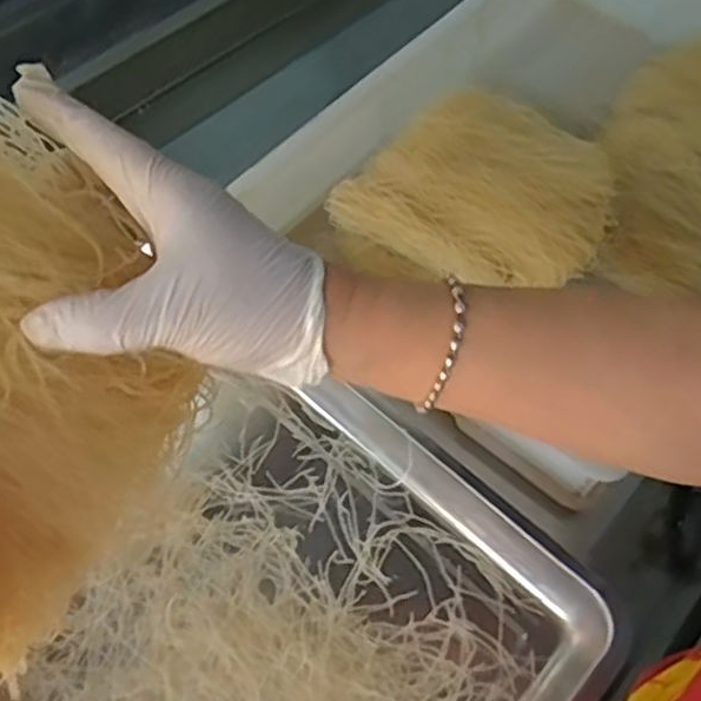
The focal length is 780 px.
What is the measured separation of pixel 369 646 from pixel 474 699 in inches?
3.29

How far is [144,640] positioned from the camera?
1.891 feet

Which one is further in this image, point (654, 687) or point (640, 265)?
point (640, 265)

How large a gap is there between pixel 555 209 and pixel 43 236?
46.5 cm

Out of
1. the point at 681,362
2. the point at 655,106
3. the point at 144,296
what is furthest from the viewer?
the point at 655,106

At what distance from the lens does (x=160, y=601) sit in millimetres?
596

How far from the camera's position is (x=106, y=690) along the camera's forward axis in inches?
22.05

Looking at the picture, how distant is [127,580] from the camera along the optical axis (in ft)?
1.985

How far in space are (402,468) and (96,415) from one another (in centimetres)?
37.4

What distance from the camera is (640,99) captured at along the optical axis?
2.652 ft

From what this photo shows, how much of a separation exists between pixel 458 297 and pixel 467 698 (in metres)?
0.370

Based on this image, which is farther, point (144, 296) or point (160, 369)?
point (160, 369)

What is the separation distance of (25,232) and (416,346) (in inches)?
5.91

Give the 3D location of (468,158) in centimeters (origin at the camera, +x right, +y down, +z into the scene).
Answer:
(10.5, -16.9, 68.5)

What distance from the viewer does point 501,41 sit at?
41.56 inches

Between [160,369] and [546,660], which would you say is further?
[546,660]

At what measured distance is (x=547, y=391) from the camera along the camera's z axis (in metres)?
0.315

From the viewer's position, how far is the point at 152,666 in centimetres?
56.7

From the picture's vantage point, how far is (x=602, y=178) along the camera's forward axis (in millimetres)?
675

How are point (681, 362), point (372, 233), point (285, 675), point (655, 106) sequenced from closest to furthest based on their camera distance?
point (681, 362)
point (285, 675)
point (372, 233)
point (655, 106)

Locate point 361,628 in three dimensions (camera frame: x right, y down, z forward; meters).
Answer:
(0.009, 0.208, 0.586)

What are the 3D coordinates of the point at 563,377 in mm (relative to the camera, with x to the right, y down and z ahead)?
(86, 11, 311)

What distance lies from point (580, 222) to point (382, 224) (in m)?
0.168
